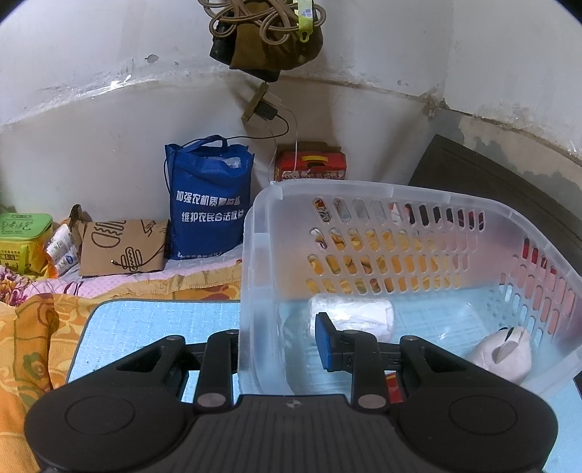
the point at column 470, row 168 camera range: 86.9 centimeters.
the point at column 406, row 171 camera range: 112.4 centimeters.
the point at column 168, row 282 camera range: 65.4 centimeters.
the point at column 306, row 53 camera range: 52.0 centimeters.
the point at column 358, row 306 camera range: 19.7 centimeters.
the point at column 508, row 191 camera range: 72.8 centimeters.
